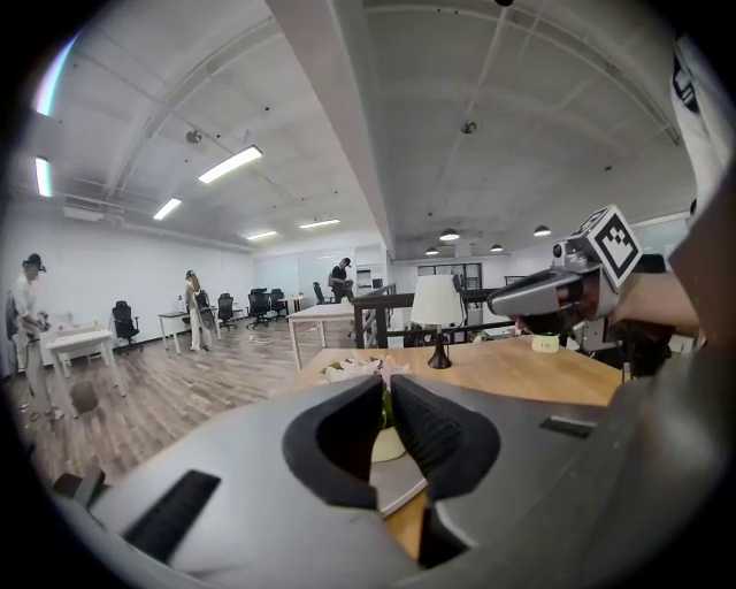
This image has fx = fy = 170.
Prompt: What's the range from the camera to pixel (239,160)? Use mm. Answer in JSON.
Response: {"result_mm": 1499}

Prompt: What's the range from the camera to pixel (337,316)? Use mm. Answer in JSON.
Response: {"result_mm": 1910}

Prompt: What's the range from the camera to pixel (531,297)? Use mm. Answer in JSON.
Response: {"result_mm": 140}

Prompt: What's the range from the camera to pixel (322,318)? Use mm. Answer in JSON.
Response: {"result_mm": 1916}

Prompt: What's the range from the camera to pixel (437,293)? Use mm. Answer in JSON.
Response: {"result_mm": 586}

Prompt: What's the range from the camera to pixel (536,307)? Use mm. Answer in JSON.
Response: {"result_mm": 137}

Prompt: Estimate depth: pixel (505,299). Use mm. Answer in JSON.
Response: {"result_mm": 170}

